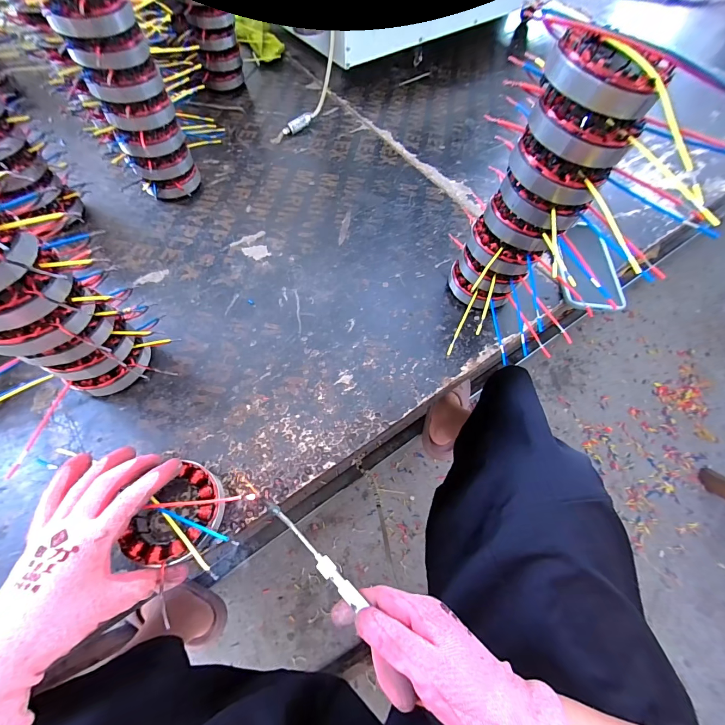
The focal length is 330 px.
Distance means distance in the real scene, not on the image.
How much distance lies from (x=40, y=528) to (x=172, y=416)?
0.135m

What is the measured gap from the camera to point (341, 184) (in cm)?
56.7

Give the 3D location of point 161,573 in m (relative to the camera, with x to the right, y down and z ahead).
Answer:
(-0.168, 0.177, 0.274)

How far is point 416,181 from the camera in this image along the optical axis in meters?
0.572

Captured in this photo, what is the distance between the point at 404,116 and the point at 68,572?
2.756 feet

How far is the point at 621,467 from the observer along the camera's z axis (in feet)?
2.894

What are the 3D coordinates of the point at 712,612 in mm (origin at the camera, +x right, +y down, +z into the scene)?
(814, 581, 761)

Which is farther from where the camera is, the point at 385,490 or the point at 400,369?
the point at 385,490

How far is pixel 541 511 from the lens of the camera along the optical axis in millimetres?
321

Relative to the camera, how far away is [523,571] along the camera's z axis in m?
0.320

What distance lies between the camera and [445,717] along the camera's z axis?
0.204m

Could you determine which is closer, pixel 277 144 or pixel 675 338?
pixel 277 144

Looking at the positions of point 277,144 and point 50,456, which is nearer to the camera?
point 50,456

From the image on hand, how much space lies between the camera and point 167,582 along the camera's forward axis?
0.275 m

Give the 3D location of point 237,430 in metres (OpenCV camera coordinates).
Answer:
(-0.138, 0.076, 0.362)

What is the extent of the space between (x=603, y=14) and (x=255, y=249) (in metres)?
1.685

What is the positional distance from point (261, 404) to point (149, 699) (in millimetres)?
287

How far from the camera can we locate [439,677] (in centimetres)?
21.1

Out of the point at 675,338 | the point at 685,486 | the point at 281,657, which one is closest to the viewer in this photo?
the point at 281,657

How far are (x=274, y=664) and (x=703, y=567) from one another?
104.9 centimetres

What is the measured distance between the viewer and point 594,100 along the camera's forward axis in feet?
0.794

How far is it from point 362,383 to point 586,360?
3.157 feet

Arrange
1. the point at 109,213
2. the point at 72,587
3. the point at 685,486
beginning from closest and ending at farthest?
the point at 72,587 → the point at 109,213 → the point at 685,486
